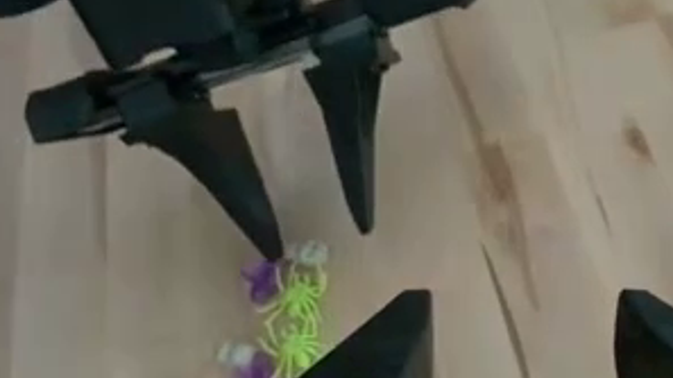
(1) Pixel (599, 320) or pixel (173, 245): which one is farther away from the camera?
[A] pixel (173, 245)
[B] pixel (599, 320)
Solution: [A] pixel (173, 245)
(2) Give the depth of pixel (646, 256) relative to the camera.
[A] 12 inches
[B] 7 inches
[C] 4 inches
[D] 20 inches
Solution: [A] 12 inches
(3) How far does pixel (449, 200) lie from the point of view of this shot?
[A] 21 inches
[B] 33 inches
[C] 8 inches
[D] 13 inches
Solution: [D] 13 inches
